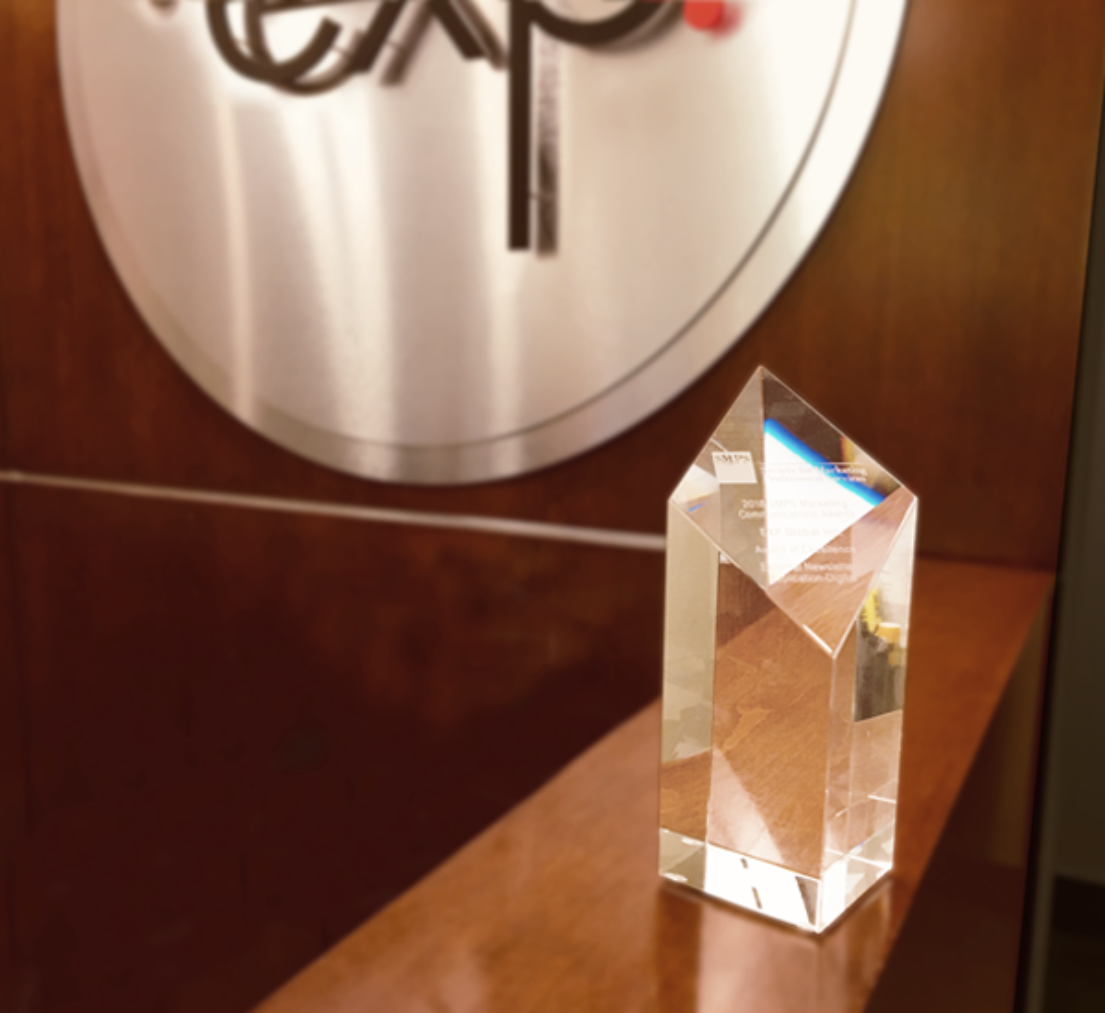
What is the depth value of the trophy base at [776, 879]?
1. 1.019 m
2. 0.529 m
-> 2.
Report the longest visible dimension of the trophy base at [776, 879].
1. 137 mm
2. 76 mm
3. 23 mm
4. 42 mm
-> 2.
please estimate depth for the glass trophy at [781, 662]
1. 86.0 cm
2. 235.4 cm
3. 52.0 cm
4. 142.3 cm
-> 3.
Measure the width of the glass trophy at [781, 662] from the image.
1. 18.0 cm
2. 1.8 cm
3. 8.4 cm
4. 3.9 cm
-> 3.
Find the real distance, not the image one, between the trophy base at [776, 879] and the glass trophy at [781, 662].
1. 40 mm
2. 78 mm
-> 2.
